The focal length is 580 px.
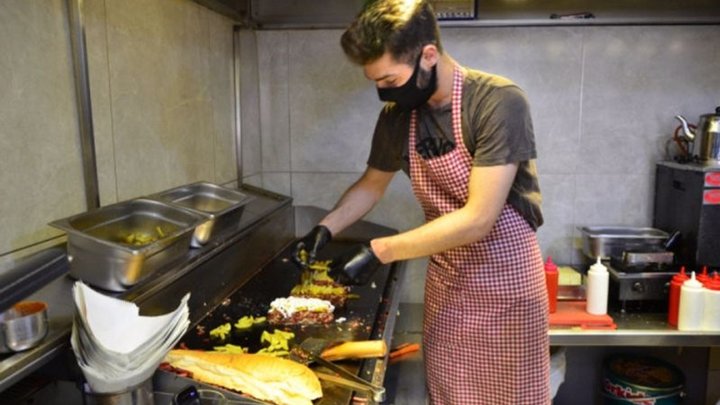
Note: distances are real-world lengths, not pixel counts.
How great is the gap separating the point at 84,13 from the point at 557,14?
6.77ft

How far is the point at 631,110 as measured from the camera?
2809mm

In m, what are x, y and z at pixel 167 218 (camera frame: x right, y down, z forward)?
(-0.58, 0.05, 1.74)

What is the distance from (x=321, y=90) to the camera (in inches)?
116

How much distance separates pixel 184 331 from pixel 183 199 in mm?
873

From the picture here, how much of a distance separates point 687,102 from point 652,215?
1.85ft

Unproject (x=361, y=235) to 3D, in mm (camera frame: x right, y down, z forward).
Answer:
(7, 164, 2840)

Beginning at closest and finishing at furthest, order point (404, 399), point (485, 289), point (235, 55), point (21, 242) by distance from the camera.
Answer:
point (21, 242)
point (485, 289)
point (404, 399)
point (235, 55)

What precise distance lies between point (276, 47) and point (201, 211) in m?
1.42

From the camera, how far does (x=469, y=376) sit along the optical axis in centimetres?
178

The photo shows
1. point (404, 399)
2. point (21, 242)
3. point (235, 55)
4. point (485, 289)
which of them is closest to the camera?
point (21, 242)

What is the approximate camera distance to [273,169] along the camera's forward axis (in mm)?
3049

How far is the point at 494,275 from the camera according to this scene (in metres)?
1.69

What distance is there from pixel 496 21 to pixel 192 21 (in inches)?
54.6

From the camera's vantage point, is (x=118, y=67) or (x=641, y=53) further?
(x=641, y=53)

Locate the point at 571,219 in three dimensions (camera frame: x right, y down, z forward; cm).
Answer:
(106, 9, 293)

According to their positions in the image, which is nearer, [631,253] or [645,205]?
[631,253]

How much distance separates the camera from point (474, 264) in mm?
1705

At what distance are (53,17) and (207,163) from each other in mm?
999

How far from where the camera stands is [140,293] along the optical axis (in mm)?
1444

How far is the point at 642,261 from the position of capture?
2361 mm

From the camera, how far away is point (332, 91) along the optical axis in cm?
293

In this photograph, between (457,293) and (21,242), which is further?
(457,293)
